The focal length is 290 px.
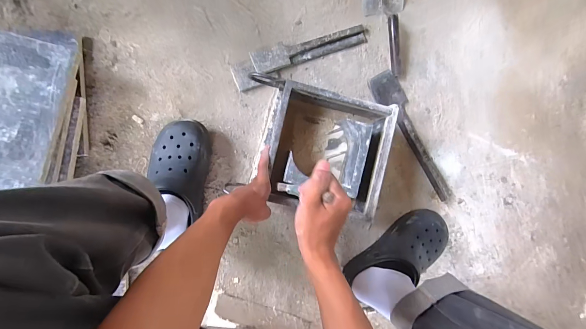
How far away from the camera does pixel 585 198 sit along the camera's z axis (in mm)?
794

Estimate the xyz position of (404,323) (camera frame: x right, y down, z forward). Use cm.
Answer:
(19.9, 28.5, 51.7)

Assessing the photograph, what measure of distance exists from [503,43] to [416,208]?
0.466 metres

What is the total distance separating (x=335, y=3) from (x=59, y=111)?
624mm

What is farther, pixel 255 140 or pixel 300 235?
pixel 255 140

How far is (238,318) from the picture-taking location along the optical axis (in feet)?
1.854

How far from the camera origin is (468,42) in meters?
0.719

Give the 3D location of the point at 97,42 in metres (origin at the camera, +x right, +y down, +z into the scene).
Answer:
(-0.417, -0.259, 0.617)

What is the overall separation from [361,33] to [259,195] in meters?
0.473

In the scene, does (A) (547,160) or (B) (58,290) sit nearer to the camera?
(B) (58,290)

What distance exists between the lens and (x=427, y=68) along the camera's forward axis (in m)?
0.711

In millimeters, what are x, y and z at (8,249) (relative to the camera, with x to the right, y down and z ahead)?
(-170, 51, 174)

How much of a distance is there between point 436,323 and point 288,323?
290 mm

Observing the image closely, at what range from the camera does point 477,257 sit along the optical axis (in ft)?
2.392

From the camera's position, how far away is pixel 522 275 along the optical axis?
2.439 ft

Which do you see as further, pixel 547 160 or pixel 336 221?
pixel 547 160

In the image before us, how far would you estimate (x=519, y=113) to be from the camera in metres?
0.745

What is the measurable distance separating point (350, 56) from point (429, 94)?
8.45 inches

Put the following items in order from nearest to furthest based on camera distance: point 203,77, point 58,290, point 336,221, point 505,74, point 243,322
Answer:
point 58,290 → point 336,221 → point 243,322 → point 203,77 → point 505,74

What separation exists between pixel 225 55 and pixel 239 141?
0.196 metres

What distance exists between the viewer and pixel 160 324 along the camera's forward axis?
0.221m

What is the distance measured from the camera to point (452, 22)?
725mm

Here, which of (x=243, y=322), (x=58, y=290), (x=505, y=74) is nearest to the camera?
(x=58, y=290)
